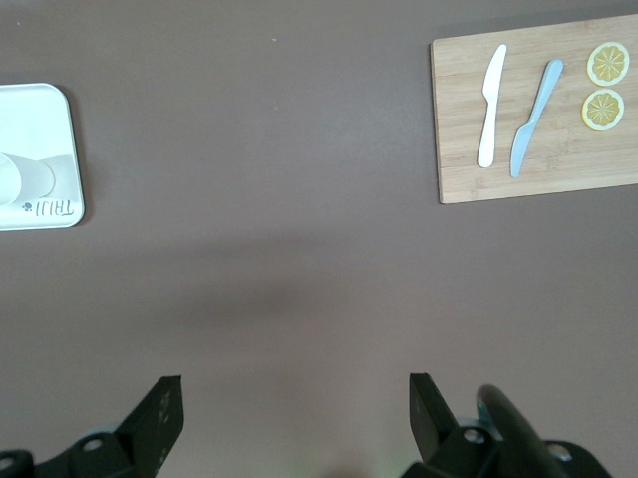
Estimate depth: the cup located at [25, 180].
23.3 in

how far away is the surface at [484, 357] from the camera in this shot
25.4 in

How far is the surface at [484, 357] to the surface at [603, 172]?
13.6 in

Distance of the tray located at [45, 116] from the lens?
23.3 in

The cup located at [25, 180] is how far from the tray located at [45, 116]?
4.1 in

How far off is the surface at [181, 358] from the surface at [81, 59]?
19.7 in

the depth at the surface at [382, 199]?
23.8 in

